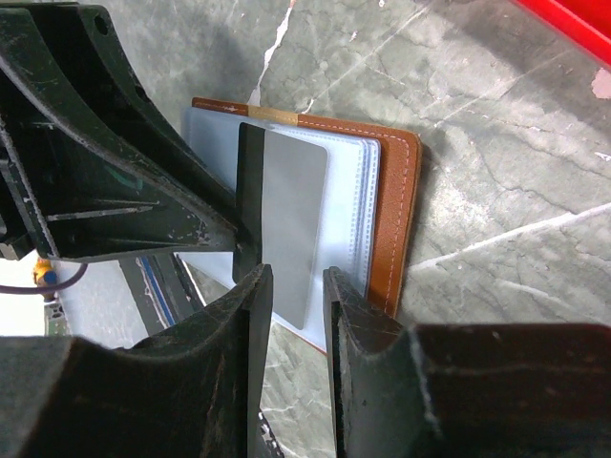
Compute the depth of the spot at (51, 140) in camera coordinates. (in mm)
153 millimetres.

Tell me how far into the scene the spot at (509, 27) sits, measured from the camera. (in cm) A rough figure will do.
10 centimetres.

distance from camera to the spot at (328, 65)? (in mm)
151 millimetres.

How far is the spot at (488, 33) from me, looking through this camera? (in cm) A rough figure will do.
11 centimetres.

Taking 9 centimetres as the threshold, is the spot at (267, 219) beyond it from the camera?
Yep.

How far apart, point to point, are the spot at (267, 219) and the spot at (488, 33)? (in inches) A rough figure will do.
4 inches.

